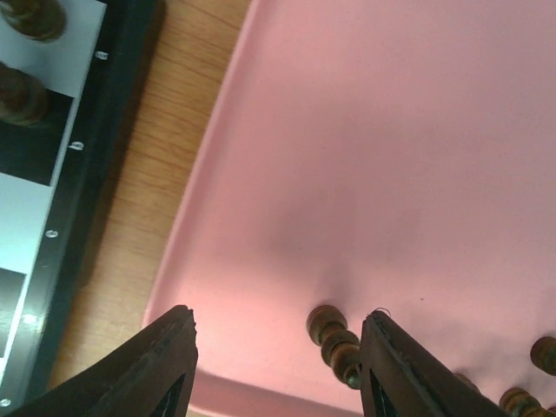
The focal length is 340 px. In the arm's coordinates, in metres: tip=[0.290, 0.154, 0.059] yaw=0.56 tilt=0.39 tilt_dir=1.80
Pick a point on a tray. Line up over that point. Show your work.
Tray: pixel (391, 130)
Where the gripper would land: (267, 279)
Gap right in the image ≈ 0.052 m
Gap up in the image ≈ 0.063 m
Image right, in the arm's axes = (cos(yaw), sin(yaw)) = (cos(0.56), sin(0.56)) = (0.847, 0.531)
Image up, in the arm's axes = (-sin(yaw), cos(yaw)) = (-0.531, 0.847)
Move = gap right × image right + gap up × image up = 0.052 × (0.847, 0.531) + 0.063 × (-0.531, 0.847) = (0.011, 0.081) m
Target = tip + move = (0.290, 0.154) + (0.011, 0.081) = (0.301, 0.235) m
Length of the move = √(0.011² + 0.081²) = 0.082 m
Lined up to begin with (within 0.02 m)? 0.082 ≥ 0.02, so no
